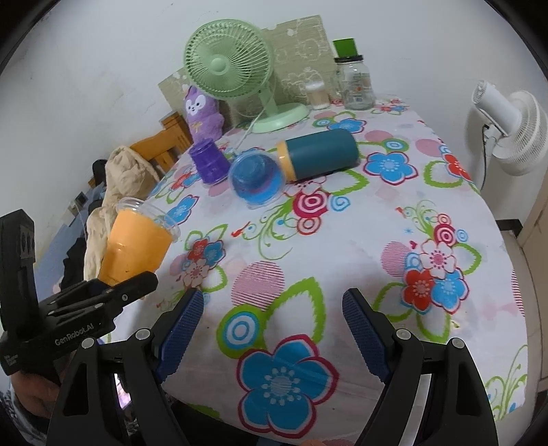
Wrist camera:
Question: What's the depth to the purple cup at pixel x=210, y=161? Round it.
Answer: About 36 cm.

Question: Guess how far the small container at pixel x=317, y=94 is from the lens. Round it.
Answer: About 47 cm.

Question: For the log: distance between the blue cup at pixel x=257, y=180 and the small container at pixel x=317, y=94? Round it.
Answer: About 36 cm.

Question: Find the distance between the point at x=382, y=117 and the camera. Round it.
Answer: About 36 cm.

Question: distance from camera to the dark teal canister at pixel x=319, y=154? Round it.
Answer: About 26 cm.

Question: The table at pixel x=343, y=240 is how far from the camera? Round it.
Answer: About 21 cm.

